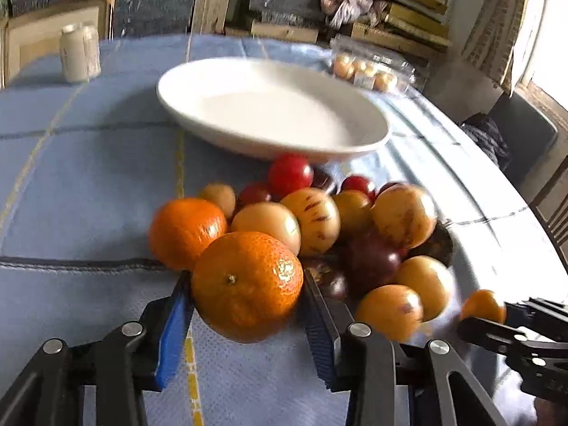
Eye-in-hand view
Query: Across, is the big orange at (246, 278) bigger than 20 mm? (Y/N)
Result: Y
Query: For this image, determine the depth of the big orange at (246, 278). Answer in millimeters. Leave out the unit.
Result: 97
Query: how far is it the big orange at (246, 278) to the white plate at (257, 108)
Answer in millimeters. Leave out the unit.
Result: 257
